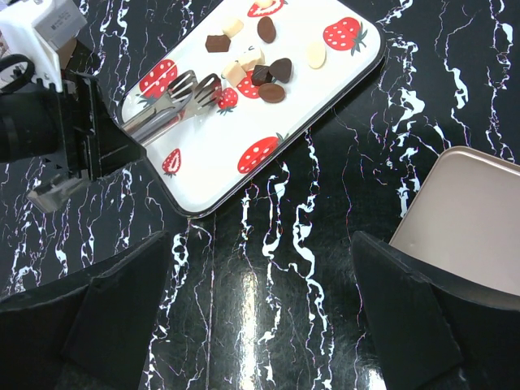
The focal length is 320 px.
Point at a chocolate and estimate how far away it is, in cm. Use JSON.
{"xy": [217, 44], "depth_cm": 48.0}
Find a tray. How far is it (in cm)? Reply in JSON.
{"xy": [208, 156], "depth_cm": 44.7}
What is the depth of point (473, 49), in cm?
36.9
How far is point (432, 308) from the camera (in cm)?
7.8
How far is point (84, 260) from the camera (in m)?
0.481
